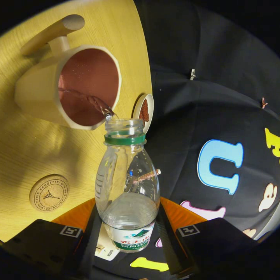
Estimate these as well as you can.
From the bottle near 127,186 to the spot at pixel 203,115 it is 82.6 centimetres.
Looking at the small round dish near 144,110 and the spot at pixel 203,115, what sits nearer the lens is the small round dish near 144,110.
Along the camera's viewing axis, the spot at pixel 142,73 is 57.4 centimetres out.
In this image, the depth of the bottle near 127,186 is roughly 9.4 centimetres.
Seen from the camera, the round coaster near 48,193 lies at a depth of 18.0 centimetres.
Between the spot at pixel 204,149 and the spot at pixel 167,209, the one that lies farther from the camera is the spot at pixel 204,149.
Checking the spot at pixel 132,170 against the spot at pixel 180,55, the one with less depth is the spot at pixel 132,170.
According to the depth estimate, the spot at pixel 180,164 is 62.3 centimetres from the camera.
